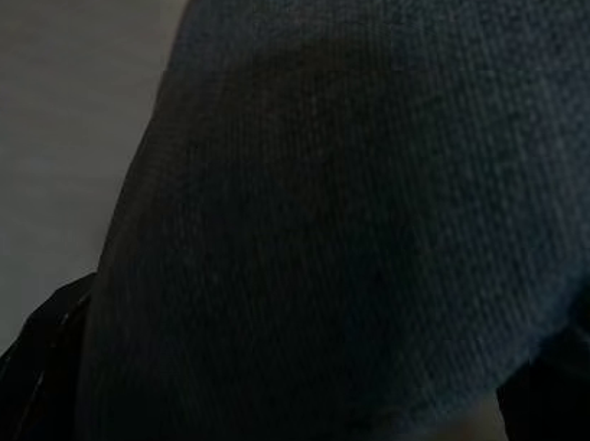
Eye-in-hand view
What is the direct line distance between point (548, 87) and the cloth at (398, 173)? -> About 17 mm
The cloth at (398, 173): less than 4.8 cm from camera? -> Nope
